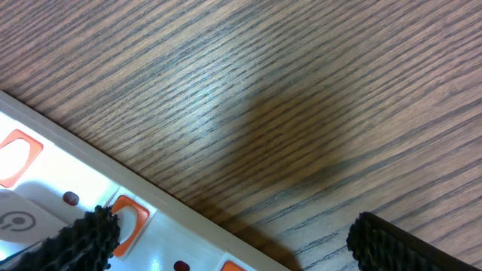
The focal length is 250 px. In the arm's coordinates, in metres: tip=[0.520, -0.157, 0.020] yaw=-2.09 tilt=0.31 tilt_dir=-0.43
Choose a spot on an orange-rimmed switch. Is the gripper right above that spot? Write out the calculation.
Orange-rimmed switch: pixel (17, 135)
Spot straight below the gripper: (240, 198)
Error right in the image ≈ -0.095 m
Error up in the image ≈ 0.032 m
Image right, in the arm's axes = (cos(yaw), sin(yaw)) = (cos(-2.09), sin(-2.09)) = (-0.496, -0.868)
Image up, in the arm's axes = (-sin(yaw), cos(yaw)) = (0.868, -0.496)
Move = error right × image right + error up × image up = -0.095 × (-0.496, -0.868) + 0.032 × (0.868, -0.496) = (0.075, 0.067) m
Goal = tip + move = (0.520, -0.157) + (0.075, 0.067) = (0.595, -0.090) m
Length of the move = √(0.075² + 0.067²) = 0.101 m
Lined up (within 0.02 m)? 0.101 ≥ 0.02, so no
